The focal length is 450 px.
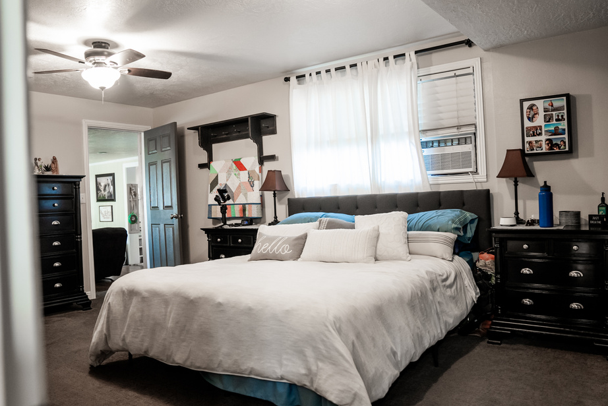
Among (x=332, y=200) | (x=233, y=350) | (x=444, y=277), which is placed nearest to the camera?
(x=233, y=350)

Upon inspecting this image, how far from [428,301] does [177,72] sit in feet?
12.0

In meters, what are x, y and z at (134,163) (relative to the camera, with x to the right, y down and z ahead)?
(-3.64, -0.86, 9.69)

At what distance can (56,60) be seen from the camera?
14.3ft

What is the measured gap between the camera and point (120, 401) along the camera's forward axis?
2.57m

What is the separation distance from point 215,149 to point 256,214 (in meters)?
1.15

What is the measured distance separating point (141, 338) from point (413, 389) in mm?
1635

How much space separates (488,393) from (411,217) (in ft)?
5.58

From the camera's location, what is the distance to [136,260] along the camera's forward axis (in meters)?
9.47

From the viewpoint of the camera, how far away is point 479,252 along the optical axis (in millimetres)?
3848

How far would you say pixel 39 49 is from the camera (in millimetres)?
3384

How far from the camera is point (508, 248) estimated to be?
3320 mm

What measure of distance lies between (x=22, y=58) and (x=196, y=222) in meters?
5.91

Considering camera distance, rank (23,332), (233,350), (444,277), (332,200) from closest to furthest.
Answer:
(23,332) → (233,350) → (444,277) → (332,200)

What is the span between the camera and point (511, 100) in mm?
3759

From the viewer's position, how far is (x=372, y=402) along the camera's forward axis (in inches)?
86.5

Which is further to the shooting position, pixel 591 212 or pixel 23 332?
pixel 591 212

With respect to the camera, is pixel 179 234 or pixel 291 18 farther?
pixel 179 234

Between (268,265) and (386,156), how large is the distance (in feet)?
5.97

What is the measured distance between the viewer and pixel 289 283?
251cm

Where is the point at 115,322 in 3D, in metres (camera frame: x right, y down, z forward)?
(-1.22, 0.77, 2.92)

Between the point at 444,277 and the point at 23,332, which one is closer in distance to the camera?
the point at 23,332

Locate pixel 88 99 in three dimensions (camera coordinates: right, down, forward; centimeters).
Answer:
(-282, -136, 593)
